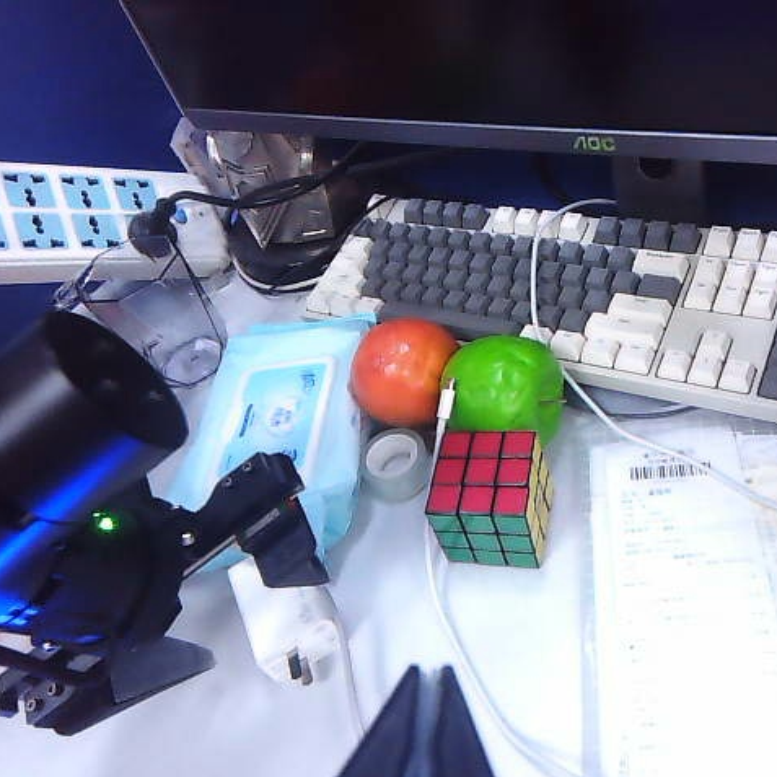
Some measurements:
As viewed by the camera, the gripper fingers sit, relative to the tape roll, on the right.
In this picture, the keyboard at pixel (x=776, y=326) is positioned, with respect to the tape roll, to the right.
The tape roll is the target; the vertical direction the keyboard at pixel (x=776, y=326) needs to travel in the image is down.
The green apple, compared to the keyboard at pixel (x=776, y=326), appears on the left side in the image.
